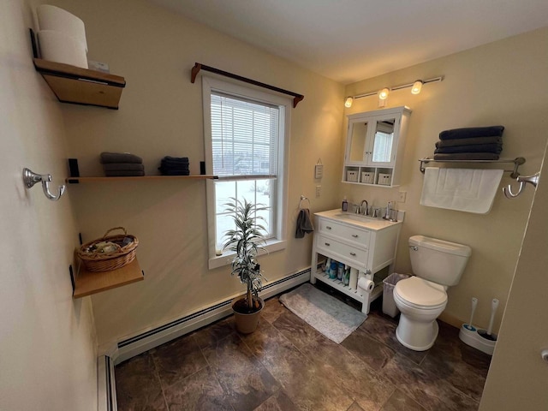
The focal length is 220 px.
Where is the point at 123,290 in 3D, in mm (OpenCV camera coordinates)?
(-1081, 613, 1568)

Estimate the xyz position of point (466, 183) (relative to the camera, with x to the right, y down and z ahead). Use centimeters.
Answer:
(156, -18, 177)

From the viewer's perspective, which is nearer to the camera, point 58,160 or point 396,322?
point 58,160

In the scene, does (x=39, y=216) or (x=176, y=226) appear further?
(x=176, y=226)

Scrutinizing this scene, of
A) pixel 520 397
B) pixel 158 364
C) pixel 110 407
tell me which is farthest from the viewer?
pixel 158 364

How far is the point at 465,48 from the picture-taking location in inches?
70.6

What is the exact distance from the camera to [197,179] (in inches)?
66.9

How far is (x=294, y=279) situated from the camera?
2.58 meters

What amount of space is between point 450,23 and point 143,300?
296 centimetres

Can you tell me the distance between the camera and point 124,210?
1471 millimetres

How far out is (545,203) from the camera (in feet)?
2.19

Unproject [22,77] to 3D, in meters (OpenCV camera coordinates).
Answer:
(-0.81, -0.41, 0.70)

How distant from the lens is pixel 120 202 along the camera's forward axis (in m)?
1.45

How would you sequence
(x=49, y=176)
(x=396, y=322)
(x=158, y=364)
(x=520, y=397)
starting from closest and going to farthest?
(x=49, y=176)
(x=520, y=397)
(x=158, y=364)
(x=396, y=322)

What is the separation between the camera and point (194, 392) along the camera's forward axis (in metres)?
1.41

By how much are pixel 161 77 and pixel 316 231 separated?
205cm

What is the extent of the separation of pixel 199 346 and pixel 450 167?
8.66 feet

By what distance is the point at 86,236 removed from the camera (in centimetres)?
138

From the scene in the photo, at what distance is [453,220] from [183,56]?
2.60m

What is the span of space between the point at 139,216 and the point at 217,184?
2.10 feet

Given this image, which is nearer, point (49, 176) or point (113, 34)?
point (49, 176)

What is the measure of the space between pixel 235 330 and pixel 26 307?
5.42 ft

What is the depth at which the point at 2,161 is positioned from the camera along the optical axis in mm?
508
